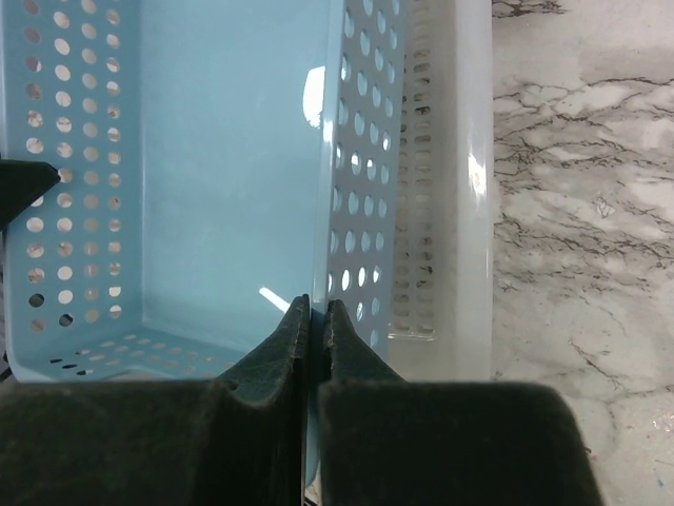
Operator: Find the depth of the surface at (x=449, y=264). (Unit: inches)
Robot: 10.7 in, roughly.
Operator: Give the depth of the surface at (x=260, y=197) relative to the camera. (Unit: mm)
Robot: 245 mm, roughly.
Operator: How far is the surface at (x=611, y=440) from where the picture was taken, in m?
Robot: The surface at (x=611, y=440) sits about 0.230 m away.
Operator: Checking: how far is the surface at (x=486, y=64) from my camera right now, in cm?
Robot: Depth: 25.6 cm.
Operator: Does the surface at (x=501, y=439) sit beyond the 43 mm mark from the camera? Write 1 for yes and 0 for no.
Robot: 0
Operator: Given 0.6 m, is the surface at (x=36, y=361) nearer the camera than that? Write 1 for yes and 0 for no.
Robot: 1
